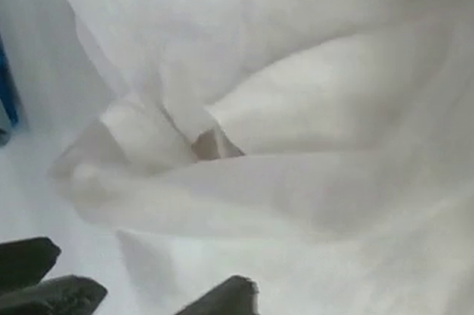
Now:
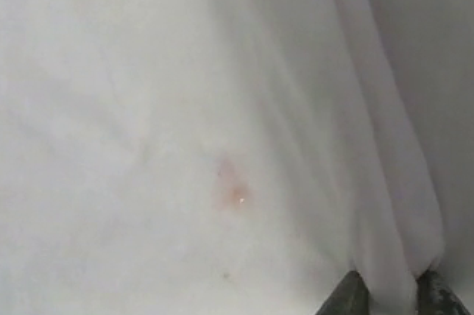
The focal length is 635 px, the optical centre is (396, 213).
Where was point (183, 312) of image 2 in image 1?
out of view
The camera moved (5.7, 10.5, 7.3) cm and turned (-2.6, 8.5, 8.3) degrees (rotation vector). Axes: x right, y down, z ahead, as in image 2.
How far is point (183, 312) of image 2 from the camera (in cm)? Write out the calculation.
Match in image 1: out of view, so can't triangulate
Estimated depth ≈ 18.6 cm
